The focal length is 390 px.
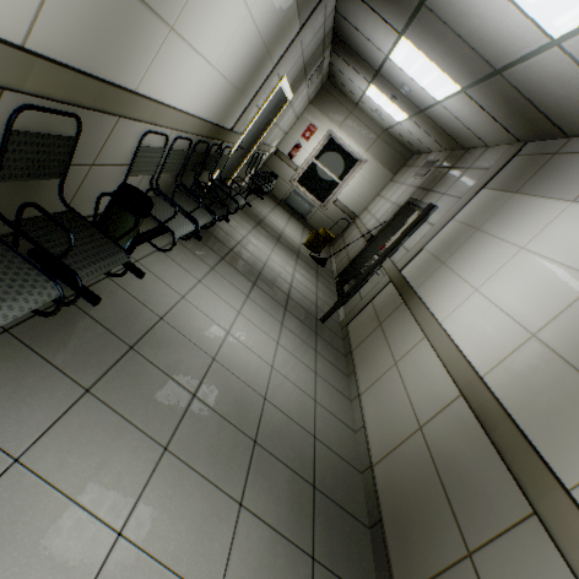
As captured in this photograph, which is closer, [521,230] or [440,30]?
[521,230]

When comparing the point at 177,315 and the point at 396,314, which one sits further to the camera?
the point at 396,314

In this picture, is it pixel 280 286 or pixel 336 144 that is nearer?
pixel 280 286

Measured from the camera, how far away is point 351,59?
717 centimetres

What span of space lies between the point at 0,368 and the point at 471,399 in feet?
8.96

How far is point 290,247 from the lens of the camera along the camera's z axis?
7.96 meters

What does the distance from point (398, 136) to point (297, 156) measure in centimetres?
266

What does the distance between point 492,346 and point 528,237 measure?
121 cm

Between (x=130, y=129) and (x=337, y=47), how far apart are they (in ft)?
19.0

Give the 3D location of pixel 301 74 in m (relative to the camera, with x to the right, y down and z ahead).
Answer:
(0.17, -3.70, 6.76)

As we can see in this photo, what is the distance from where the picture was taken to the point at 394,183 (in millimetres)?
10257

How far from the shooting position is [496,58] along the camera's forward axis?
12.6 ft

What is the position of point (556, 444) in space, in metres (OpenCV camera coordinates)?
(1.33, 0.78, 2.09)

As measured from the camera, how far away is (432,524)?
2.34 metres

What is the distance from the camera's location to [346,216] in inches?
450

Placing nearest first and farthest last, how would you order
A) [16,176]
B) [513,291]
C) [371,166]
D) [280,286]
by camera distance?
[16,176] < [513,291] < [280,286] < [371,166]

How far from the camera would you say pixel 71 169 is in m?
2.39

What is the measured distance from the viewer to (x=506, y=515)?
2039mm

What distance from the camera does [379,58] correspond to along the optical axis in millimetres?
6072

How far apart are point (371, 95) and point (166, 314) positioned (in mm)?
7407

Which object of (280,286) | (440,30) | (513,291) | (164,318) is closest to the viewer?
(164,318)

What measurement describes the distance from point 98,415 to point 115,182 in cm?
200

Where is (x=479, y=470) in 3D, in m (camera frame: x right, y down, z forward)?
(1.07, 1.03, 2.34)
